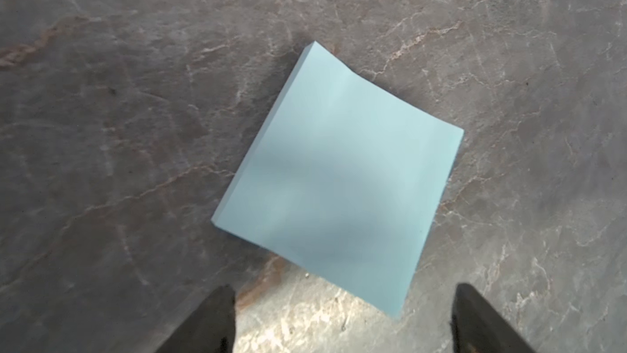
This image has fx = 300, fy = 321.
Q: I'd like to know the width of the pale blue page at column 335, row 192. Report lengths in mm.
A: approximately 84 millimetres
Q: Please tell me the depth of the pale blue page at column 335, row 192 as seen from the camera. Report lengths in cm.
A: approximately 12.7 centimetres
